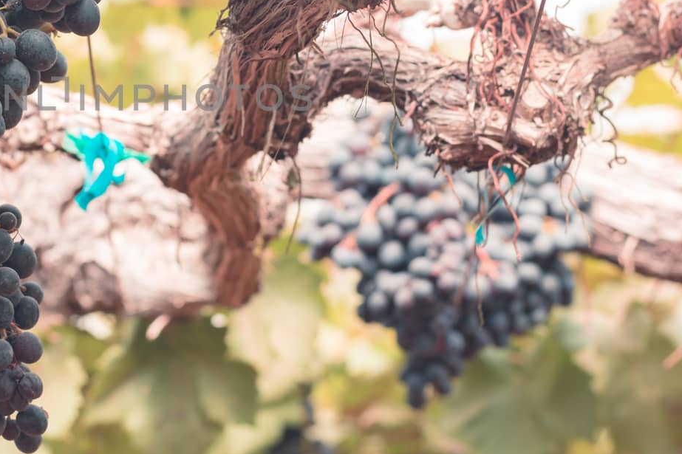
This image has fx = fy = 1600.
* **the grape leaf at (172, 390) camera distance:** 1.111 metres
